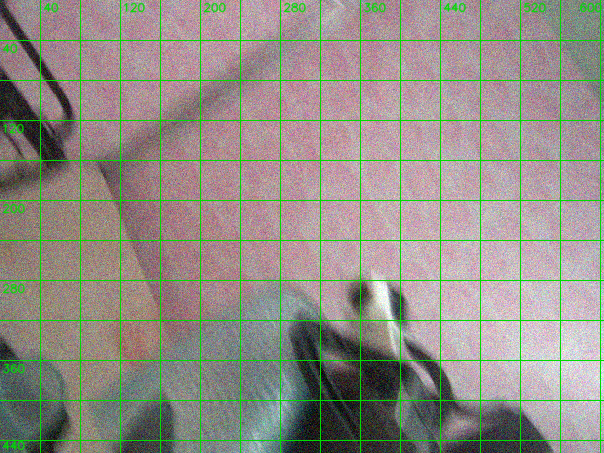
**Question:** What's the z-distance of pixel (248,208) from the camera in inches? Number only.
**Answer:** 28.4

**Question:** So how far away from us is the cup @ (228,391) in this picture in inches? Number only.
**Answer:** 5.3

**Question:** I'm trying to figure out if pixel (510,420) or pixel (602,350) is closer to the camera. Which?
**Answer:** pixel (510,420)

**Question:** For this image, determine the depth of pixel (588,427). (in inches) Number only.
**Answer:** 24.9

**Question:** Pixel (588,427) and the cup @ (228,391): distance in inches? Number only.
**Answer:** 30.5

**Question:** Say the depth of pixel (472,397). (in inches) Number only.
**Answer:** 25.9

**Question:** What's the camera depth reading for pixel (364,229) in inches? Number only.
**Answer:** 27.1

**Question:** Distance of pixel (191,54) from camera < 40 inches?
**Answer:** yes

